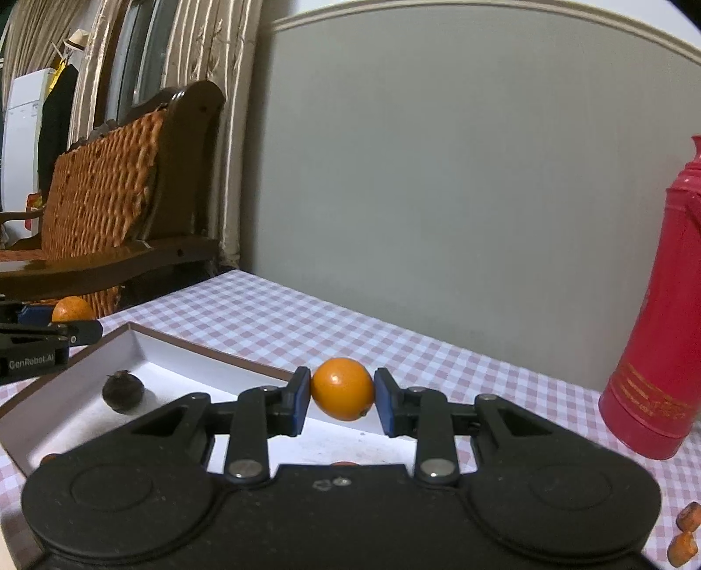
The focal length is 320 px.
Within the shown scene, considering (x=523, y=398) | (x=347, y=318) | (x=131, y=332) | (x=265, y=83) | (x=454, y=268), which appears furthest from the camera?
(x=265, y=83)

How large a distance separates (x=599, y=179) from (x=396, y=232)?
329 millimetres

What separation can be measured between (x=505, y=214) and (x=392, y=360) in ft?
0.84

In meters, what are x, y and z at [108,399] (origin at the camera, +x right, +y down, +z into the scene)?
(-0.219, 0.096, 0.238)

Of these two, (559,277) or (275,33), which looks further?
(275,33)

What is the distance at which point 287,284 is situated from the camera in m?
0.67

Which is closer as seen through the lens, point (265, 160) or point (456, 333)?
point (456, 333)

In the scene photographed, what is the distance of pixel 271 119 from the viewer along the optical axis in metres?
0.59

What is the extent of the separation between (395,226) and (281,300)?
22.4 cm

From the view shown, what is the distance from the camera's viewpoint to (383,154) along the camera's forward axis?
0.48 meters

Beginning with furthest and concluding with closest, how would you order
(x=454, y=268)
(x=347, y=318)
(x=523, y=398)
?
1. (x=347, y=318)
2. (x=454, y=268)
3. (x=523, y=398)

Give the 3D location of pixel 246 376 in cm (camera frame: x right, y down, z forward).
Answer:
(-8.9, 7.5, 29.1)

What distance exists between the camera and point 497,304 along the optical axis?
1.460 feet

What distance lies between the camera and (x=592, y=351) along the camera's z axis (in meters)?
0.37

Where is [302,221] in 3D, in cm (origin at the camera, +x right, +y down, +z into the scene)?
(-7.5, -14.2, 60.6)

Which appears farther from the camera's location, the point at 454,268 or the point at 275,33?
the point at 275,33

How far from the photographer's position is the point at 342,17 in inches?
17.42

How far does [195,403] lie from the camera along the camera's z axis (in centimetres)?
8.4

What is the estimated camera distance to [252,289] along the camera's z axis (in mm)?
574

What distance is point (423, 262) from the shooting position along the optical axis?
1.625 feet

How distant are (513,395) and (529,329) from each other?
0.13 meters

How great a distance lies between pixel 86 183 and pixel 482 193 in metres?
1.14

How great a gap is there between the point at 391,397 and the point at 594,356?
1.464ft
